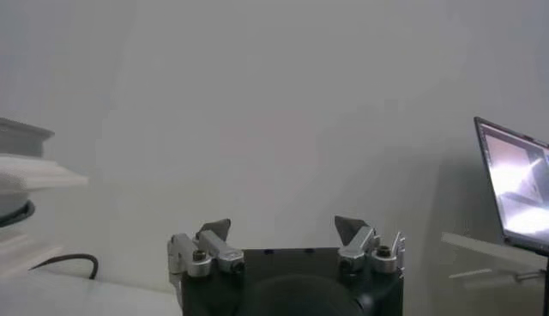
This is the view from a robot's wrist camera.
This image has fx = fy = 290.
Find the depth of the point at (148, 303). Round it. Answer in a sentence. Along the camera's viewing axis, the point at (148, 303) is 43cm out.
How far are the point at (173, 94) and the point at (148, 303) from each other? Round it. Tell me briefly. The point at (173, 94) and the point at (148, 303) are 35cm apart.
the depth at the point at (171, 160)? Round it. Answer in a sentence. Judging by eye, the point at (171, 160) is 50cm from the camera.
Distance of the point at (407, 85) from the lens? Round it. Answer in a sentence. The estimated depth of the point at (407, 85) from the camera is 62cm.
Guess how far the point at (173, 94) is from the lens. Round it. Answer in a sentence. Relative to the camera, the point at (173, 94) sits at a depth of 51cm.
Does the point at (507, 232) fall at a range of less than 29cm from the camera? no
How far away from the viewer does the point at (190, 20) sit? Round it. Answer in a sentence. The camera sees the point at (190, 20) at a depth of 51cm.
